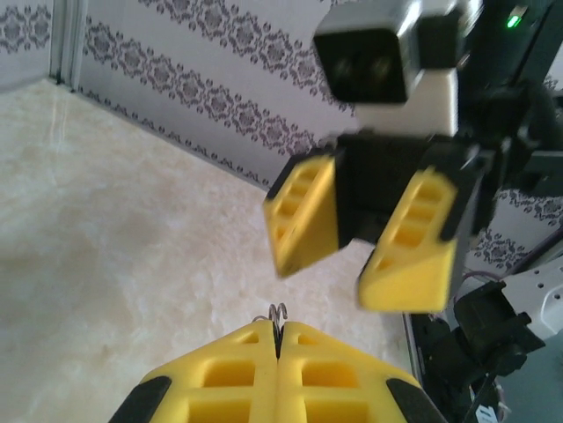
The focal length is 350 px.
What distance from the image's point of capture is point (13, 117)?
492 millimetres

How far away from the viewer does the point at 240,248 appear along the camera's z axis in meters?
0.498

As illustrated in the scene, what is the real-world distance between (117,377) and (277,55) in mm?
530

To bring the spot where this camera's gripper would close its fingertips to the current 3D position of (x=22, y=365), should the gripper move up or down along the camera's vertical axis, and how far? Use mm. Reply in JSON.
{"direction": "down", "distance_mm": 90}

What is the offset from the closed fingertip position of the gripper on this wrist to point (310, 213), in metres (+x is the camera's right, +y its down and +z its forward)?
(0.016, -0.035, 0.072)

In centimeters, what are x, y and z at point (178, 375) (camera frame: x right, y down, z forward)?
(-1.8, 3.0, 6.5)

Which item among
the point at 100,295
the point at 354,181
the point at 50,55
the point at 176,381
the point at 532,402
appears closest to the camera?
the point at 176,381

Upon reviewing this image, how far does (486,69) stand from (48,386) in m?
0.390

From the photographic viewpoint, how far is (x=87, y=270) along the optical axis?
1.209 feet

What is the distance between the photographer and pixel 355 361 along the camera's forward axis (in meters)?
0.070

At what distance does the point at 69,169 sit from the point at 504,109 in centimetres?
49.3

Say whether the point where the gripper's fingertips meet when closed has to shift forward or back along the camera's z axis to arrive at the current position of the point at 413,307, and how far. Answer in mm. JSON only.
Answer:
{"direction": "forward", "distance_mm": 42}

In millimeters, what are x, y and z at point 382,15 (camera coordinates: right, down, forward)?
(43, -80, 138)

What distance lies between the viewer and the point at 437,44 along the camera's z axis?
0.140m

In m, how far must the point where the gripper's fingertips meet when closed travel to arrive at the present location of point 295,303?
0.380

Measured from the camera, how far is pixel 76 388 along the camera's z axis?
0.285 m

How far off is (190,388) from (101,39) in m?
0.737

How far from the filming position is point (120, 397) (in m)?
0.295

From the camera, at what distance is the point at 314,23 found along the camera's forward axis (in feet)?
1.836

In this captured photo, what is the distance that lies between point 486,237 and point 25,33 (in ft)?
3.029

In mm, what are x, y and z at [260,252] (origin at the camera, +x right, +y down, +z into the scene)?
(-22, 56, 509)

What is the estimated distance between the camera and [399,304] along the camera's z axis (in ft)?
0.440

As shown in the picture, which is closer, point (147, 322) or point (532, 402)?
point (147, 322)

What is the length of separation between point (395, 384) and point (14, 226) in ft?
1.413

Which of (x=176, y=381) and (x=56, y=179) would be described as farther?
(x=56, y=179)

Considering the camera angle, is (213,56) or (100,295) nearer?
(100,295)

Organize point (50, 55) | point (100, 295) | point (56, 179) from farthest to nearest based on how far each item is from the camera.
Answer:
point (50, 55) > point (56, 179) > point (100, 295)
